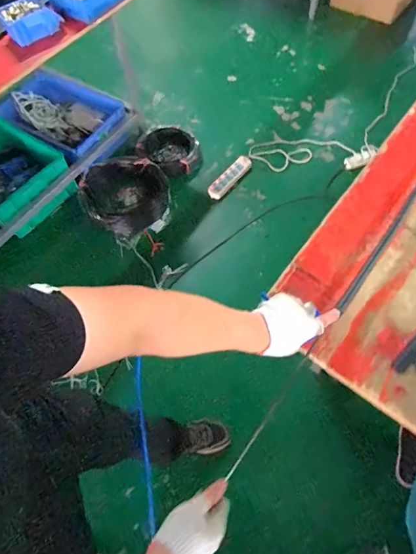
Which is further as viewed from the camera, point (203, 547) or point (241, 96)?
point (241, 96)

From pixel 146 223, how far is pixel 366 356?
127.9 centimetres

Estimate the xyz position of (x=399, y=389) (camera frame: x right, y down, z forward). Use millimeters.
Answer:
(347, 203, 656)

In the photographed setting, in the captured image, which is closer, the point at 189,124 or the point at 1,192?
the point at 1,192

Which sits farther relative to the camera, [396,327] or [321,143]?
[321,143]

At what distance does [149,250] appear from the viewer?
168.6 centimetres

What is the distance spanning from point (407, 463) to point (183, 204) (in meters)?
1.36

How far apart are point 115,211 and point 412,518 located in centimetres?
156.7

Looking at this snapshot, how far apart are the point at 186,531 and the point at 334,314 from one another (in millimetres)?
421

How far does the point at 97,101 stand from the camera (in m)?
2.00

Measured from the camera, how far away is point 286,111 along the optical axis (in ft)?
6.69

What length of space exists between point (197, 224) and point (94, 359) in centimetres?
139.1

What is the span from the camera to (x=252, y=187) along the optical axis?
5.934 ft

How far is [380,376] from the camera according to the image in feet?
2.20

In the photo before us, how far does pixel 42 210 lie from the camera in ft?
5.68

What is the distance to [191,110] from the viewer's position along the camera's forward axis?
233.7 cm

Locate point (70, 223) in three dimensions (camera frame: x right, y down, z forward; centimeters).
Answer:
(-64.5, -25.1, 172.5)

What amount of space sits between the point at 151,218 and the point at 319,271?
113.9cm

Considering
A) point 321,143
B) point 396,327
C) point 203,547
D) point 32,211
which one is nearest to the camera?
point 203,547

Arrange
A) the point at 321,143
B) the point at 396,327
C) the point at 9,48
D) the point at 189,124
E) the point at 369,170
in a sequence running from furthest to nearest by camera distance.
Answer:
the point at 189,124 → the point at 321,143 → the point at 9,48 → the point at 369,170 → the point at 396,327

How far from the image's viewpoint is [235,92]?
229.1cm

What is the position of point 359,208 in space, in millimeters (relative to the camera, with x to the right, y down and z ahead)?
(358, -161, 845)

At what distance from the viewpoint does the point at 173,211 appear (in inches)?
69.81
